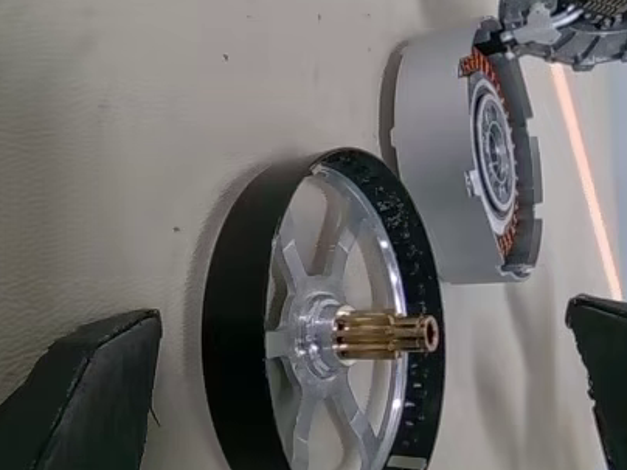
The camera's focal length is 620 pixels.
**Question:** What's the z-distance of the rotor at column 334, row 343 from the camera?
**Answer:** Around 5.3 inches

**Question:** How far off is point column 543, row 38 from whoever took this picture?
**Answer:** Around 8.5 inches

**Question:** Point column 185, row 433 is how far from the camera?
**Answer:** Around 4.3 inches

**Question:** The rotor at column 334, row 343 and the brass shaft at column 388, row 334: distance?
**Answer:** Around 0.5 inches

